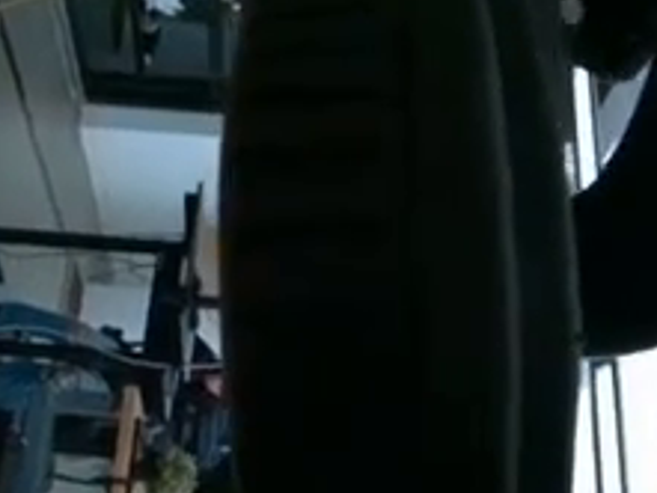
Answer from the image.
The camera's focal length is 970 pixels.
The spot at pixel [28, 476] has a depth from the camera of 299.0 centimetres.
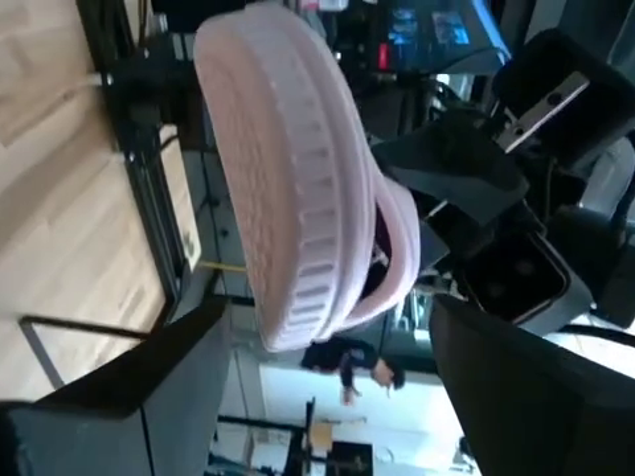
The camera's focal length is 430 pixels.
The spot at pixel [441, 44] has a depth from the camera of 102.3 centimetres.
